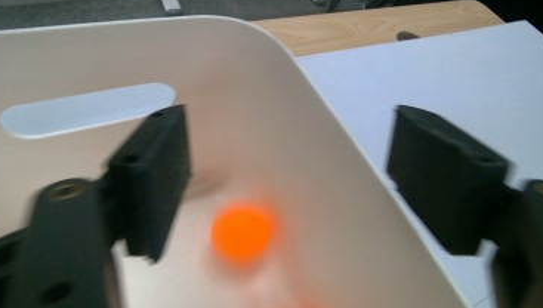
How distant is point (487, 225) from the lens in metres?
0.08

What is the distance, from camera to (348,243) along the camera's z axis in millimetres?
149

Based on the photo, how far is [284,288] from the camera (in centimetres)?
22.3

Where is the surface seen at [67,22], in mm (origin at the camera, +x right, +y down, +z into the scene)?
(-837, -537, 1300)

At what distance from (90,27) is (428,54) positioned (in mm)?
436

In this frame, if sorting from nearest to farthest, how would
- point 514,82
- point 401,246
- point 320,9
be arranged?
point 401,246 → point 514,82 → point 320,9

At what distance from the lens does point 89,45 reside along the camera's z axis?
14.2 centimetres

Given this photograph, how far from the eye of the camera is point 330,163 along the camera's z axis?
14.5 centimetres

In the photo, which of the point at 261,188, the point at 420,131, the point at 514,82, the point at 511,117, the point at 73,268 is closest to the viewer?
the point at 73,268

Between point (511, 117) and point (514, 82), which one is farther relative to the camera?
point (514, 82)

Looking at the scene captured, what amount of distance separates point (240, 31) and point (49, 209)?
12.3 centimetres

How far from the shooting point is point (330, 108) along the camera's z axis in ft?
0.44

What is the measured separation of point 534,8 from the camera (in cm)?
117.3

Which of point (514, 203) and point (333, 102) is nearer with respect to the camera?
point (514, 203)

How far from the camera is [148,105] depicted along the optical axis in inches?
12.11

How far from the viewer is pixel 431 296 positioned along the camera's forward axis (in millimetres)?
110

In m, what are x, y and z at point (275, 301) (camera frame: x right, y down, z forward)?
(0.003, 0.102, 0.221)

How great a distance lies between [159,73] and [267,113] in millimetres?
61

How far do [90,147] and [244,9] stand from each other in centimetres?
160.0

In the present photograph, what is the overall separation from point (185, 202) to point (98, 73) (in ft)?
0.41

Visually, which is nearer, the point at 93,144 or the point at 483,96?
the point at 93,144

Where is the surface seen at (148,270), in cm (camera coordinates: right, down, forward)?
(-8.4, 8.0, 21.9)
